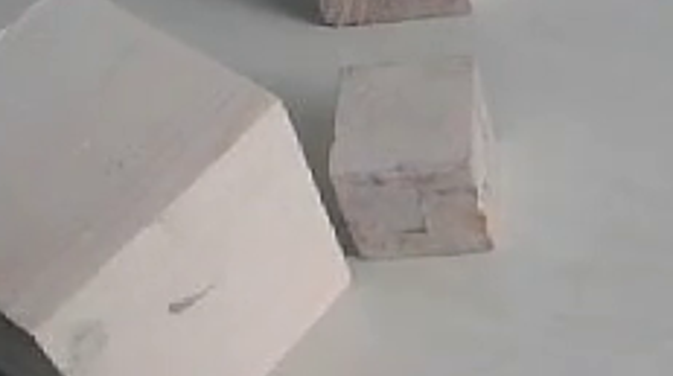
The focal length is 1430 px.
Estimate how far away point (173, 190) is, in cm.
33.1
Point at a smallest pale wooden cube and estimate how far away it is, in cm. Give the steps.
Pixel: (412, 153)
Opposite edges: (413, 62), (413, 255)
Apparent size = 255 - 62 = 193 px
Actual size ≈ 5.3 cm
Depth = focal length · actual size / apparent size = 1430 · 5.3 / 193 = 39.3 cm
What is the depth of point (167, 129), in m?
0.342
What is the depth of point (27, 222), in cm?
32.9
